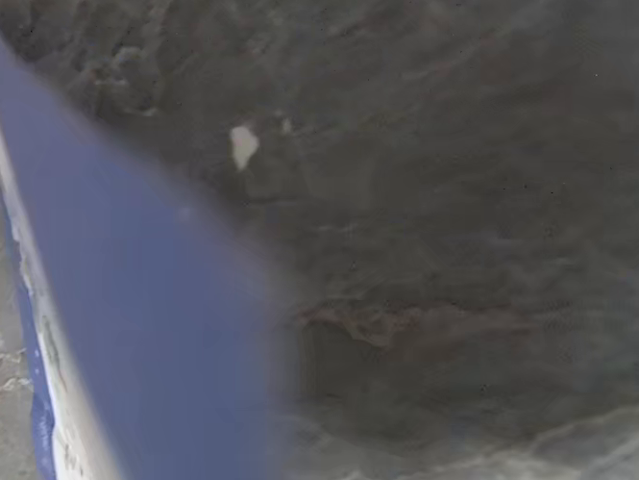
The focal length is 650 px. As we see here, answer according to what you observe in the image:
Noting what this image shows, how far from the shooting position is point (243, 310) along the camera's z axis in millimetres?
109

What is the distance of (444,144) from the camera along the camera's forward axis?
0.294ft

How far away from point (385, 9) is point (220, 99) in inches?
1.06

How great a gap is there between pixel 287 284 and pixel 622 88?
49 mm

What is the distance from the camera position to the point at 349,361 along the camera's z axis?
0.106 metres

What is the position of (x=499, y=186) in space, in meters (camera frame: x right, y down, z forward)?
(0.020, -0.006, 0.089)

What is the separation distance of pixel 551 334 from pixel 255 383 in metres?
0.046

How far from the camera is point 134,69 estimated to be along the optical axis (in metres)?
0.103

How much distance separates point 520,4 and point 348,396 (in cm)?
5.8

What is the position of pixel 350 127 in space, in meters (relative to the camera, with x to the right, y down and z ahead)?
(0.003, -0.014, 0.093)

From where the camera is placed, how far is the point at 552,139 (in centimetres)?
8.5

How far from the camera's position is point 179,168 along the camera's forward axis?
106mm

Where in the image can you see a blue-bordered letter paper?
(148, 305)

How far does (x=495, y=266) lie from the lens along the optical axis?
9.3 cm

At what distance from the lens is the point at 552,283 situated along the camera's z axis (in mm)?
91
